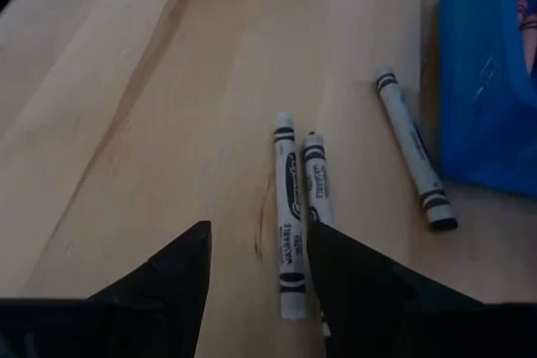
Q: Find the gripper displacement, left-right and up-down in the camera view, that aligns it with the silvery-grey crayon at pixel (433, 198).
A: right by 6.6 cm; up by 0.8 cm
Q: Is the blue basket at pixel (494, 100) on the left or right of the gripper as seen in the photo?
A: right
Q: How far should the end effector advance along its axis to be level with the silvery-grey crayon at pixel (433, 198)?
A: 1.6 cm
